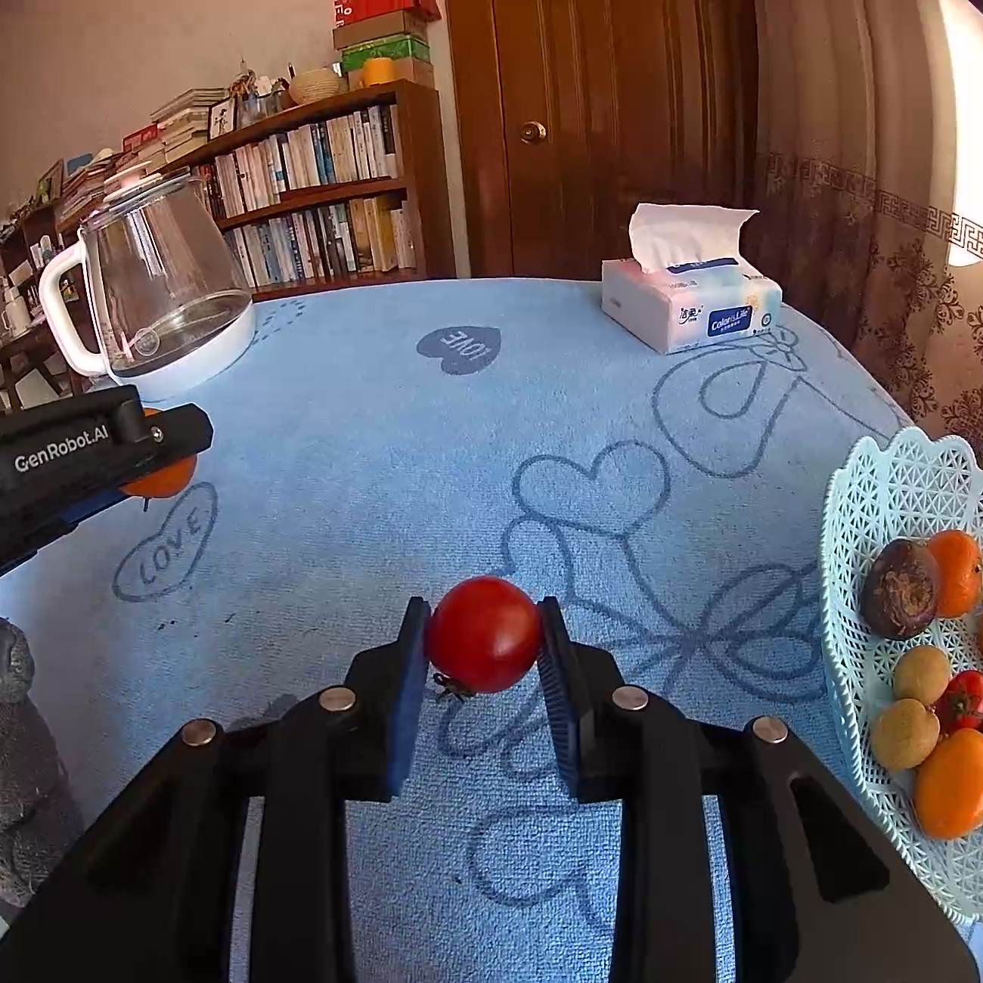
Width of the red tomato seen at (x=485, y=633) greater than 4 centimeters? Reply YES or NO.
NO

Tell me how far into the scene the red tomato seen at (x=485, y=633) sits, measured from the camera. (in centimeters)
Roughly 10.4 centimeters

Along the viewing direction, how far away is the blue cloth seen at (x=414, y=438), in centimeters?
Roughly 24.9 centimeters

